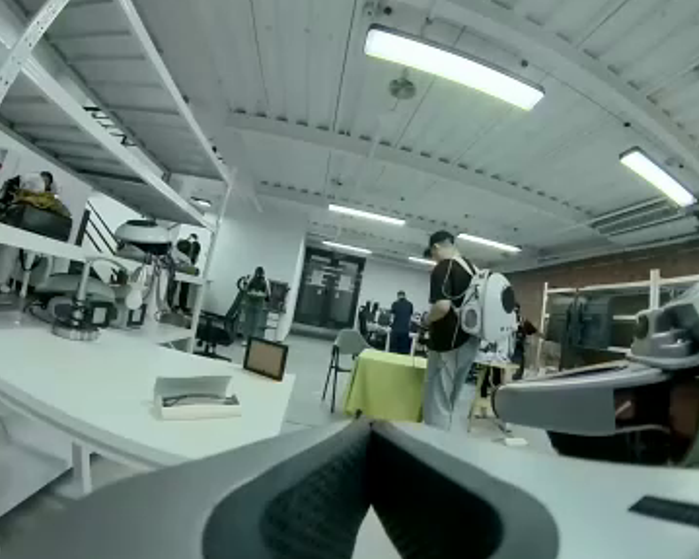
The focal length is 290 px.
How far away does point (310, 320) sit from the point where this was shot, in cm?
468.5 cm.
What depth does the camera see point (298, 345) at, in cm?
456.9 cm.
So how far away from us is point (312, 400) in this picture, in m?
2.827 m.
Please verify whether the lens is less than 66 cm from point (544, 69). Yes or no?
No.
